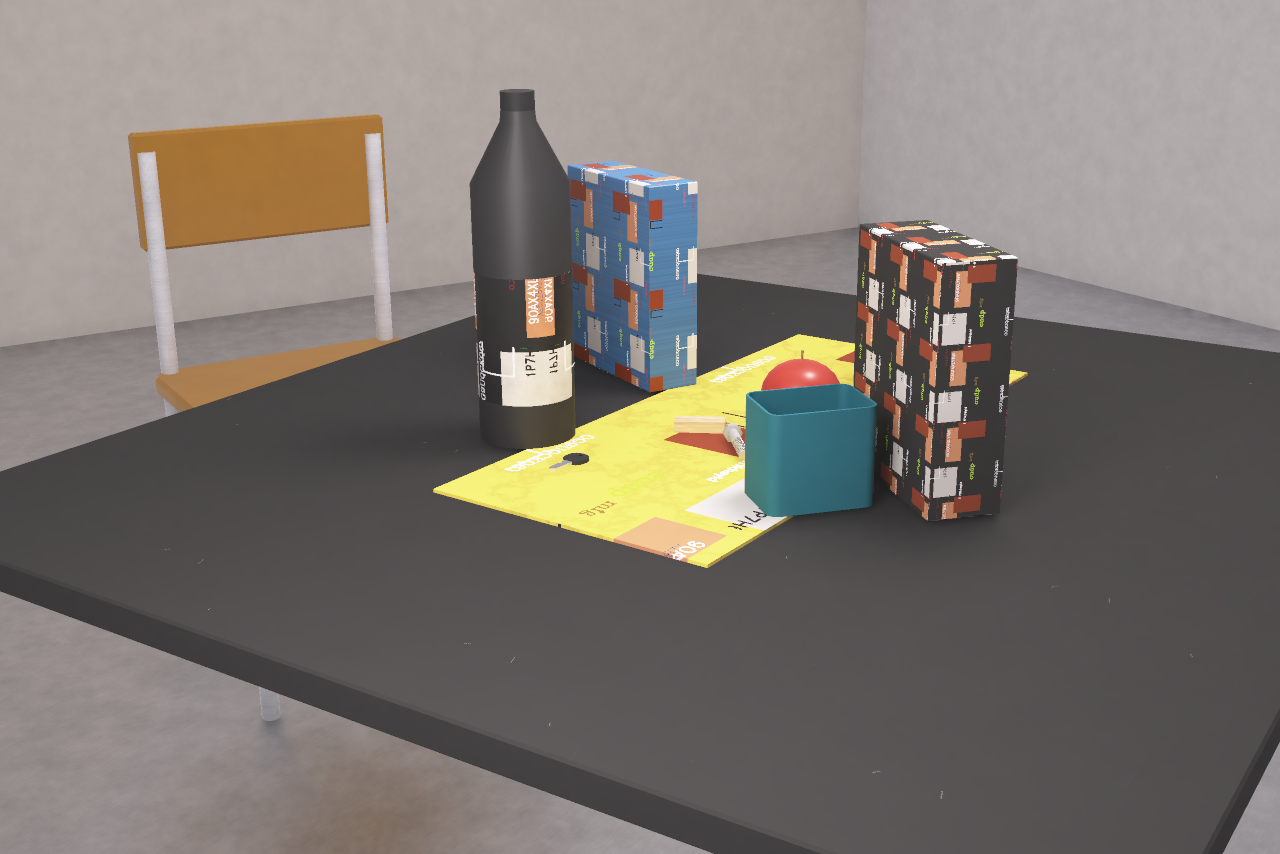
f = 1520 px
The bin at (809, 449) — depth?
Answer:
Around 3.9 ft.
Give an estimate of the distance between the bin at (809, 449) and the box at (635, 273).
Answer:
My estimate is 1.3 ft.
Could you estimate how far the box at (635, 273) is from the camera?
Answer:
I'd say 5.0 ft.
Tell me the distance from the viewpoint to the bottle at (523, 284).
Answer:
That's 4.3 ft.
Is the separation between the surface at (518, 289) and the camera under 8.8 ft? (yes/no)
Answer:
Yes
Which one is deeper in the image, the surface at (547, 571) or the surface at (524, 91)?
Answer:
The surface at (524, 91) sits farther back.
